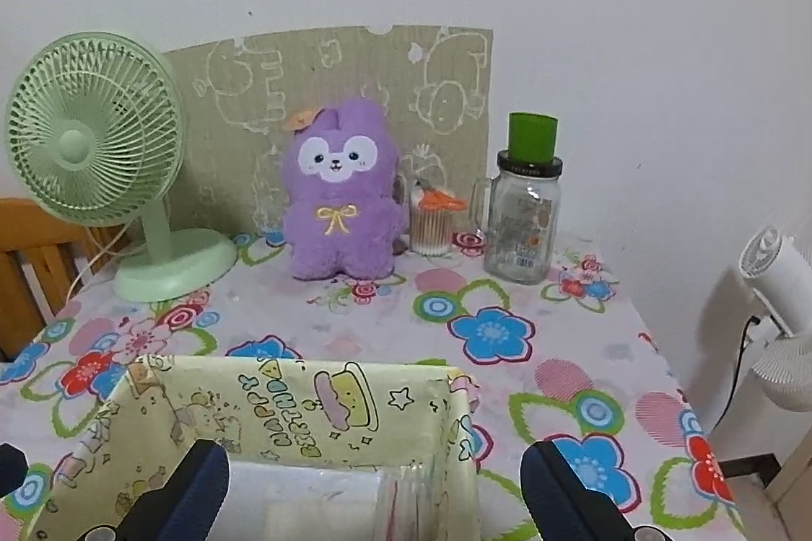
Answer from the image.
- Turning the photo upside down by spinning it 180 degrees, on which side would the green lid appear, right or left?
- Left.
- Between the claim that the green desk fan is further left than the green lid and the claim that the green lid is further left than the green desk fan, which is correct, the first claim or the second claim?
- The first claim.
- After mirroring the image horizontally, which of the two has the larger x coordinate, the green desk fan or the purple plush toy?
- The green desk fan.
